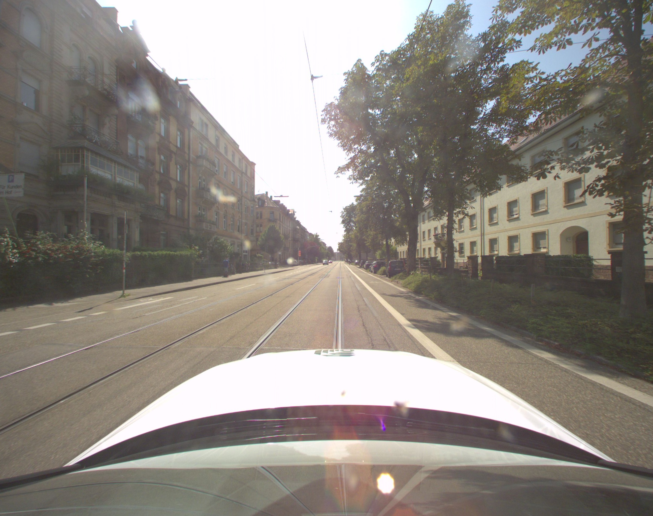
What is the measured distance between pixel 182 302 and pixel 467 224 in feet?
97.0

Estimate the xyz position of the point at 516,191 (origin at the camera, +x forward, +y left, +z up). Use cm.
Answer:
(2065, -1569, 545)

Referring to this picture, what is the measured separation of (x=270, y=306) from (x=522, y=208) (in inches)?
865

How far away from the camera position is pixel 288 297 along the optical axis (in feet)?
33.4

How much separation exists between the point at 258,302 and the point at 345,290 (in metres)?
4.62

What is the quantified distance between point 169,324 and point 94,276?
8700mm

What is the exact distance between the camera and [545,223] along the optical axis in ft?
58.3

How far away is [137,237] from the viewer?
18246 millimetres

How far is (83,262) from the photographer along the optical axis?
34.2 ft

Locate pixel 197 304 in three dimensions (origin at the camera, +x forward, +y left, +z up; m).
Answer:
(8.65, 4.73, -1.67)

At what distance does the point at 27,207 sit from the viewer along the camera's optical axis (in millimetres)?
13424

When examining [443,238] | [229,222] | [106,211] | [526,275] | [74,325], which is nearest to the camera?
[74,325]

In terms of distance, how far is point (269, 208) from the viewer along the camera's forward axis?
6492cm

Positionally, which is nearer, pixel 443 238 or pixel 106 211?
pixel 106 211

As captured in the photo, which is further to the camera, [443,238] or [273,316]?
[443,238]

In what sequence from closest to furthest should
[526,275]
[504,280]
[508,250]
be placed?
[526,275]
[504,280]
[508,250]

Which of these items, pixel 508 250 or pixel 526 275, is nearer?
pixel 526 275

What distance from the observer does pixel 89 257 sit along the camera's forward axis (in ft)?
34.4

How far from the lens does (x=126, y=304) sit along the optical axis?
8.93 metres

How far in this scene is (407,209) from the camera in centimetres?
1572

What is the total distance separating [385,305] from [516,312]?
3.71 metres

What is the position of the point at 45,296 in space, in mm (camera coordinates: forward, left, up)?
(9189, 10732, -1483)

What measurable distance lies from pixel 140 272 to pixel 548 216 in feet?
87.9
